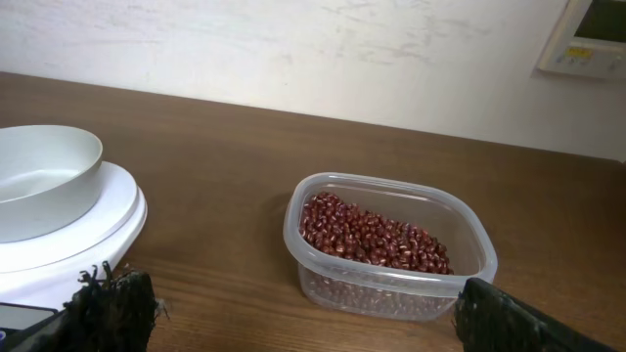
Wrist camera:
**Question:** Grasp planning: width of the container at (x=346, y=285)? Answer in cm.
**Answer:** 15 cm

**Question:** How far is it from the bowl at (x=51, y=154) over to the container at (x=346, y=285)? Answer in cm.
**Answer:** 30 cm

